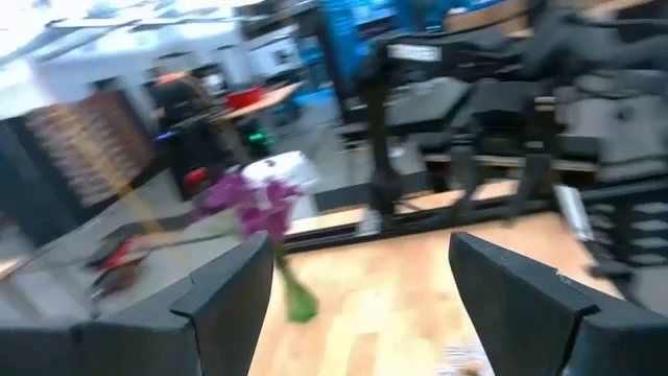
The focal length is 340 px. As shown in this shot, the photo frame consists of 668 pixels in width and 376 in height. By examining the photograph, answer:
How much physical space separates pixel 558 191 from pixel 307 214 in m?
2.144

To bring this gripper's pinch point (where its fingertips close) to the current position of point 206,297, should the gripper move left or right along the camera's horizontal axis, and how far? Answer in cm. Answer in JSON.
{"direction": "left", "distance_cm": 3.5}

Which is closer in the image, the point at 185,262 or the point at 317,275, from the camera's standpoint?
the point at 317,275

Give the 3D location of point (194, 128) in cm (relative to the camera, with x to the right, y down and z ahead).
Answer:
(-168.6, -74.2, 400.2)

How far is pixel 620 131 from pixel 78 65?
6.156m

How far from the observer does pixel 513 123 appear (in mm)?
348

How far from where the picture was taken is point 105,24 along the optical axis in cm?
464.9

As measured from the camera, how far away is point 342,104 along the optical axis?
1.365 meters

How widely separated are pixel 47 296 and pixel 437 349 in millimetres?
3934

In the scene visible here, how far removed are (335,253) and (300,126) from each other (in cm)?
502.5

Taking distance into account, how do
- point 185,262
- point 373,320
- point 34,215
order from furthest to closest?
point 34,215 > point 185,262 > point 373,320

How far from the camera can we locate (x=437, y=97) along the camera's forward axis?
52.87 inches

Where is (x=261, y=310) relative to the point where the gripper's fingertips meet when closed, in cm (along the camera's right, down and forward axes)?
(-3.1, 1.3, -1.8)

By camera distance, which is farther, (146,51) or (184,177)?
(146,51)

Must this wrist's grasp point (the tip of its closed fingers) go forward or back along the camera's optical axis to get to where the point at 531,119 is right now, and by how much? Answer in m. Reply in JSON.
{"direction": "forward", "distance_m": 0.235}

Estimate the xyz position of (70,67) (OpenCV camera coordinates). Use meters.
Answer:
(-3.571, -1.665, 4.484)

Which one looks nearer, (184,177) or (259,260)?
(259,260)

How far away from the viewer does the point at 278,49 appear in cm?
535.6

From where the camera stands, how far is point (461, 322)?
0.557m

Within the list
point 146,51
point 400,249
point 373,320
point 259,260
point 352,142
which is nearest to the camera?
point 259,260

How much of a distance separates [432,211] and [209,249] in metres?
2.871

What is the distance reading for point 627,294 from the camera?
507 millimetres

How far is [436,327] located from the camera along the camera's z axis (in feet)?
1.852

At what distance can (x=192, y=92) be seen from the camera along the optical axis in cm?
449.1

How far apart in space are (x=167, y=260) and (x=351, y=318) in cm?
315.6

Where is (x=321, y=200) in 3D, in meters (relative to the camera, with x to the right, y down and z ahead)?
(-0.137, 0.079, 3.163)

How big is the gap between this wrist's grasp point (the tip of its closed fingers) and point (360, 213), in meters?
0.877
